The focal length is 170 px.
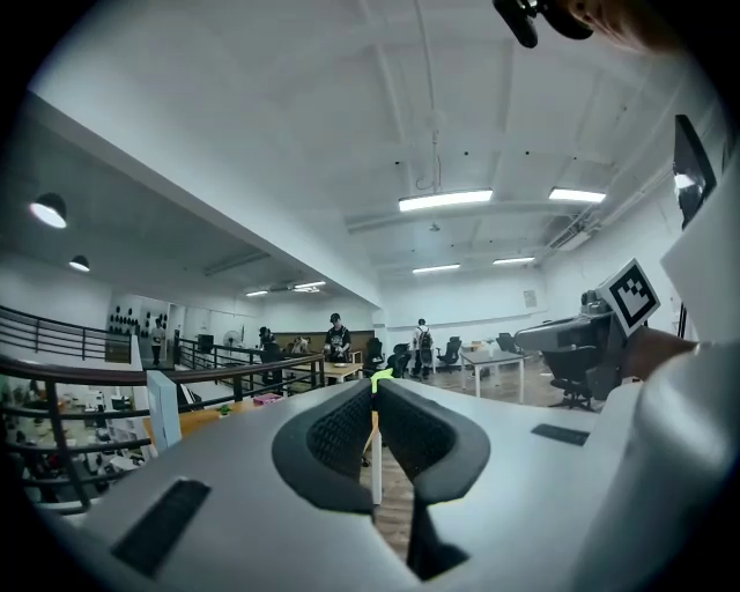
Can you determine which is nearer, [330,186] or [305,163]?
[305,163]

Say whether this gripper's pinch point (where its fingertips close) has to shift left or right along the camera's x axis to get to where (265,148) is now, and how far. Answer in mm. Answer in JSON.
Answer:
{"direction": "left", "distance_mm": 1144}

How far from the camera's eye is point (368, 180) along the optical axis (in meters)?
2.53

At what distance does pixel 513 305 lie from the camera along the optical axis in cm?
473.7

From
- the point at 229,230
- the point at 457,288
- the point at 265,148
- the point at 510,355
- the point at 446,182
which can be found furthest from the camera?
the point at 457,288

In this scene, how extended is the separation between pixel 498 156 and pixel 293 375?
4.93 meters

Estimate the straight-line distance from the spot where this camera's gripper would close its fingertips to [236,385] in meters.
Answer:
1.59

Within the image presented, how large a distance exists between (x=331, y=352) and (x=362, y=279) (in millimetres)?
1899

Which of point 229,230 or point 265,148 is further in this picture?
point 265,148

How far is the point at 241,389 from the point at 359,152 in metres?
3.02

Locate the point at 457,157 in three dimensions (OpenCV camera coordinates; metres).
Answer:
(1.271, -2.010, 2.038)

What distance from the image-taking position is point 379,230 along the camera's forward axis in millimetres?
3734

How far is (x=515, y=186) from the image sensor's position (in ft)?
7.71

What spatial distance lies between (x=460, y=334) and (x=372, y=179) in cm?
488.4

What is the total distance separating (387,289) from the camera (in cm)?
589.1

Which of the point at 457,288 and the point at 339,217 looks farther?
the point at 457,288

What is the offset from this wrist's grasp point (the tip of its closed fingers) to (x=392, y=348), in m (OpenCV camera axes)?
(0.698, 1.754, 5.457)

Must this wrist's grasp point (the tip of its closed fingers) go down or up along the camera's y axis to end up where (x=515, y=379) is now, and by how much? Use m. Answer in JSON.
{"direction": "down", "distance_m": 1.844}

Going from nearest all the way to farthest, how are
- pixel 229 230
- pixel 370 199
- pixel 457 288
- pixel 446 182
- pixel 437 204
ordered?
pixel 229 230 < pixel 437 204 < pixel 446 182 < pixel 370 199 < pixel 457 288

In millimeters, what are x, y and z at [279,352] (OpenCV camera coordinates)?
(-1515, 966, 2615)

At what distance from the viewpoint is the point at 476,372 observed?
2.18m

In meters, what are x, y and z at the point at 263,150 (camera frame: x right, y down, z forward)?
(-1.138, -1.510, 1.357)

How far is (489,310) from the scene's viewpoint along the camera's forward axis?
16.152 ft

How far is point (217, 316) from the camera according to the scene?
4.75 meters

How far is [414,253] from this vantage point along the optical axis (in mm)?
4828

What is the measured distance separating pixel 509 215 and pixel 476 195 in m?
2.18

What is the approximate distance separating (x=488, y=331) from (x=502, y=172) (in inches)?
174.99
